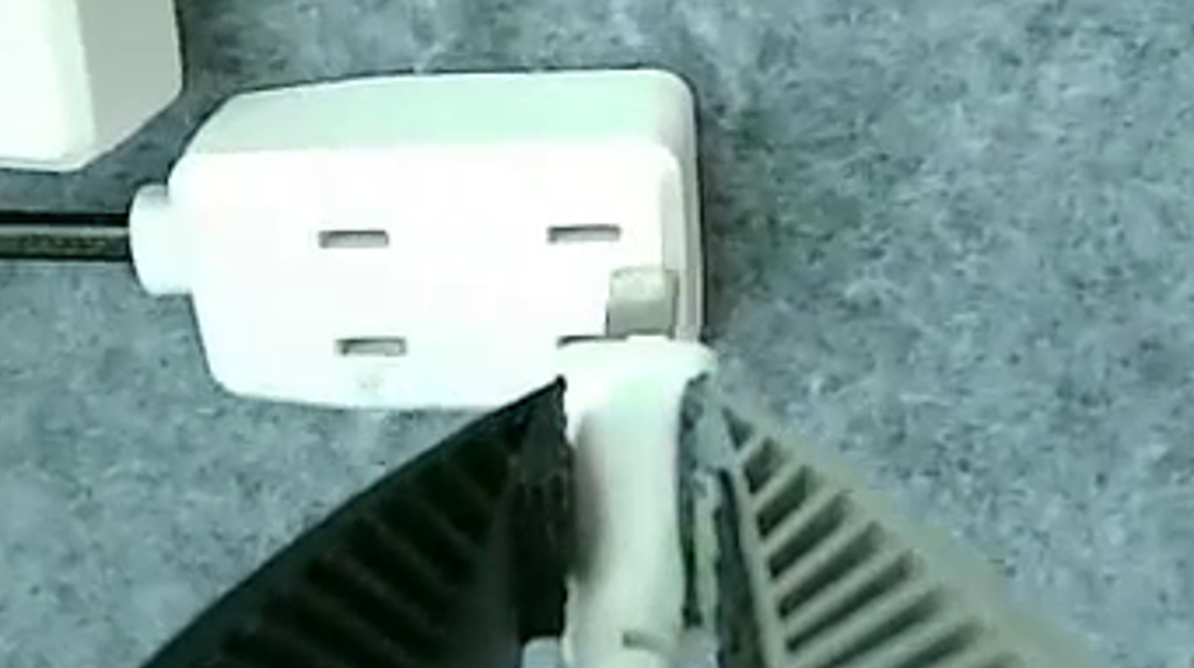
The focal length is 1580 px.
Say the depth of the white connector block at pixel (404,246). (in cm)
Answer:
Approximately 15.0 cm
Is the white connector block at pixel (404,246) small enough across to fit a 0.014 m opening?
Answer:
No
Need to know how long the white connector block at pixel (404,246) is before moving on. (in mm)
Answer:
Approximately 59 mm
